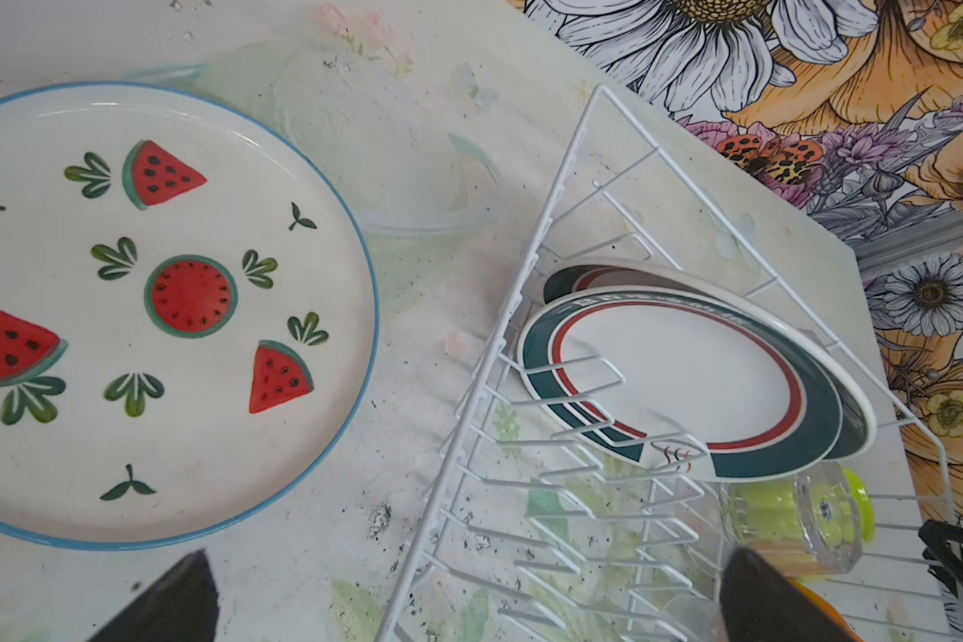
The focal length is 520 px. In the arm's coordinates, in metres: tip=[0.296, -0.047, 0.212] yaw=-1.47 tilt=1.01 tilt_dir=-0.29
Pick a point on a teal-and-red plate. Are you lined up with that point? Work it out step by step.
Teal-and-red plate: pixel (687, 382)
Where the gripper would land if lowered vertically: (248, 562)
Gap right in the image ≈ 0.215 m
Gap up in the image ≈ 0.089 m
Image right, in the arm's axes = (cos(yaw), sin(yaw)) = (cos(-1.47), sin(-1.47)) = (0.101, -0.995)
Image up, in the arm's axes = (-sin(yaw), cos(yaw)) = (0.995, 0.101)
Move = gap right × image right + gap up × image up = 0.215 × (0.101, -0.995) + 0.089 × (0.995, 0.101) = (0.110, -0.205) m
New position = tip + move = (0.296, -0.047) + (0.110, -0.205) = (0.406, -0.252) m
Length of the move = √(0.110² + (-0.205)²) = 0.233 m
Lined up (within 0.02 m)? 0.233 ≥ 0.02, so no
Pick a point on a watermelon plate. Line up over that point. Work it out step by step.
Watermelon plate: pixel (106, 318)
Where the gripper would land if lowered vertically: (248, 562)
Gap right in the image ≈ -0.081 m
Gap up in the image ≈ 0.094 m
Image right, in the arm's axes = (cos(yaw), sin(yaw)) = (cos(-1.47), sin(-1.47)) = (0.101, -0.995)
Image up, in the arm's axes = (-sin(yaw), cos(yaw)) = (0.995, 0.101)
Move = gap right × image right + gap up × image up = -0.081 × (0.101, -0.995) + 0.094 × (0.995, 0.101) = (0.085, 0.090) m
New position = tip + move = (0.296, -0.047) + (0.085, 0.090) = (0.381, 0.043) m
Length of the move = √(0.085² + 0.090²) = 0.124 m
Lined up to begin with (within 0.02 m)? 0.124 ≥ 0.02, so no
